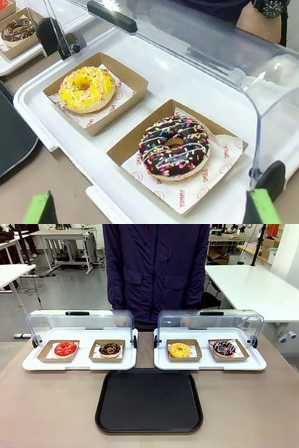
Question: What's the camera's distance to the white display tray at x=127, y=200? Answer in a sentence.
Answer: The white display tray at x=127, y=200 sits 46.3 centimeters from the camera.

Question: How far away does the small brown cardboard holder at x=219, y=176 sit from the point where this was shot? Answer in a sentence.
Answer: The small brown cardboard holder at x=219, y=176 lies at roughly 43.0 centimeters from the camera.

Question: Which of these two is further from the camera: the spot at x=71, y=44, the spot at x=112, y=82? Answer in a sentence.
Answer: Of the spot at x=71, y=44 and the spot at x=112, y=82, the camera is farther from the spot at x=71, y=44.

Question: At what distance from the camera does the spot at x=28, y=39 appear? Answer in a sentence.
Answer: Seen from the camera, the spot at x=28, y=39 lies at a depth of 72.1 centimeters.

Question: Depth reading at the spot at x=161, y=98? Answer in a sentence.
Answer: From where the picture was taken, the spot at x=161, y=98 is about 56.7 centimeters away.

